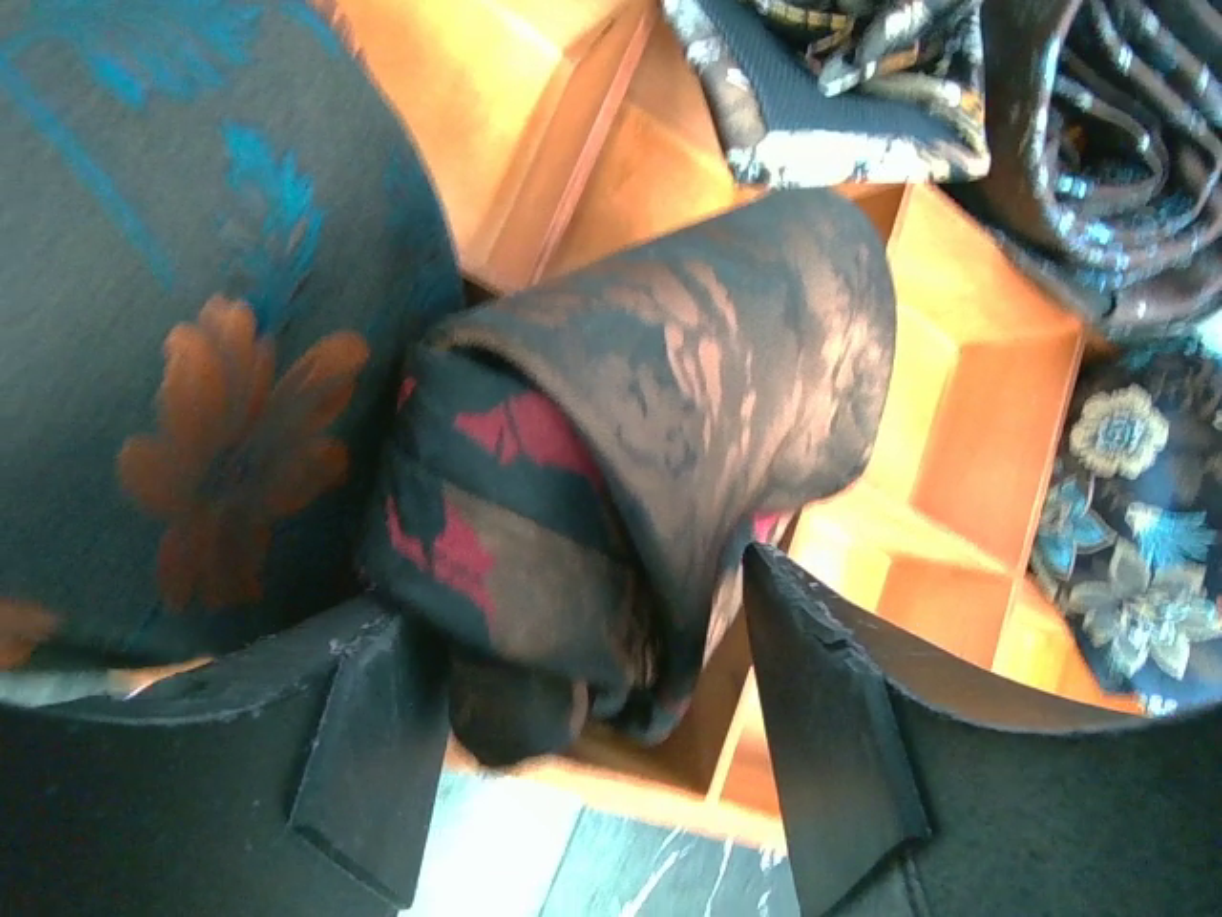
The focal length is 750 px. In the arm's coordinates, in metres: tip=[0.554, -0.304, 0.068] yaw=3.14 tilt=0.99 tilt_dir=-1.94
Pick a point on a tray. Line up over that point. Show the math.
Tray: at (993, 402)
Going straight down, the gripper lands at: (604, 562)
Gap right in the image ≈ 0.160 m
Gap up in the image ≈ 0.044 m
Image right, in the arm's axes = (cos(yaw), sin(yaw)) = (cos(3.14), sin(3.14)) = (-1.000, 0.002)
Image up, in the arm's axes = (-sin(yaw), cos(yaw)) = (-0.002, -1.000)
Move = gap right · image right + gap up · image up = 0.160 · (-1.000, 0.002) + 0.044 · (-0.002, -1.000) = (-0.160, -0.044) m
New position = tip + move = (0.554, -0.304) + (-0.160, -0.044) = (0.394, -0.348) m
Distance to move = √((-0.160)² + (-0.044)²) = 0.166 m
Lined up already (within 0.02 m)? 0.166 ≥ 0.02, so no
